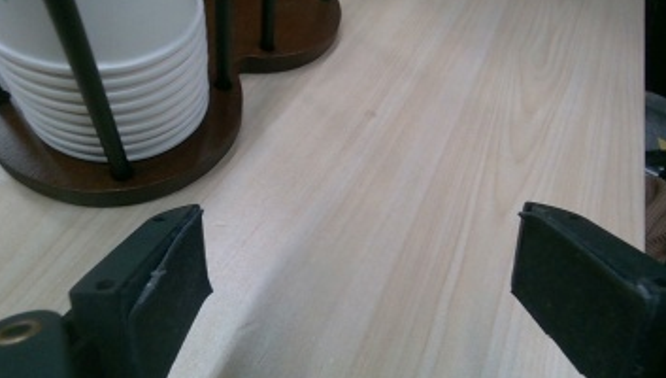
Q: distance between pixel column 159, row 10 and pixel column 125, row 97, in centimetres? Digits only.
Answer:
3.0
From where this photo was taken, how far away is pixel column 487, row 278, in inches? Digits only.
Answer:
6.8
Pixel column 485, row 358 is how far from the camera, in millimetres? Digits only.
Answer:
154
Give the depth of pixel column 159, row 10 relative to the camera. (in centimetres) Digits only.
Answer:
12.4
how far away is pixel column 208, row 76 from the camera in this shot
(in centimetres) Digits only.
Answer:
19.2
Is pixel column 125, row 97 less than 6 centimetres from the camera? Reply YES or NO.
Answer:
NO.
